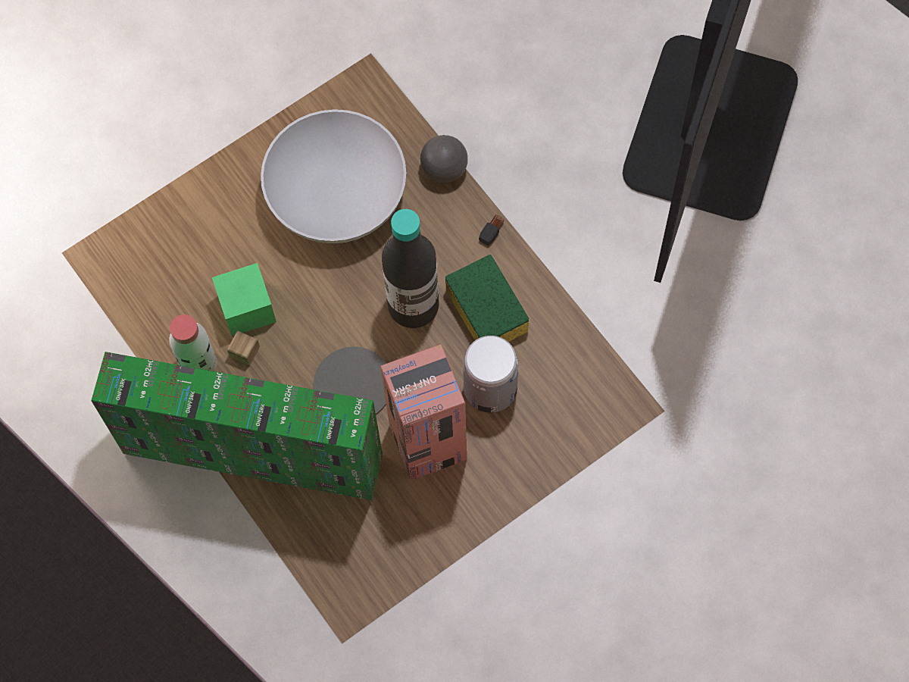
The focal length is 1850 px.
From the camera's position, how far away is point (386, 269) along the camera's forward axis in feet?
6.657

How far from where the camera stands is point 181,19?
7.576 ft

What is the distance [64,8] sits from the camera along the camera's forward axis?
2.317 m

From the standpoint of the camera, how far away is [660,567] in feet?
6.728

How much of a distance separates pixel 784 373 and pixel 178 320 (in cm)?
69.2

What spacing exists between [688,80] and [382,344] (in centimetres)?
50.0

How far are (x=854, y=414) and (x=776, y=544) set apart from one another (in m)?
0.180

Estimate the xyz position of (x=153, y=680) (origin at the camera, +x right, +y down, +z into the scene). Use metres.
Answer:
(-0.476, 0.537, 2.930)

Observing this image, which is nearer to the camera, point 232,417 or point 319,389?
point 232,417

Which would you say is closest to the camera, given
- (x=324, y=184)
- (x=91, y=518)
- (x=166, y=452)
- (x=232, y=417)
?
(x=232, y=417)

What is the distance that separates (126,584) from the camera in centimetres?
298.6

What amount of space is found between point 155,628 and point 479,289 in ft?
3.615

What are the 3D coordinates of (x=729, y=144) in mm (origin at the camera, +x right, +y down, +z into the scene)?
(331, -236, 2224)

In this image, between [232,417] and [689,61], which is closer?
[232,417]

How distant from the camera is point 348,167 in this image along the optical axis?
222.6cm

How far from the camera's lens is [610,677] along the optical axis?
6.589ft

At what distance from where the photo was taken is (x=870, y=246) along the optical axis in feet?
7.168
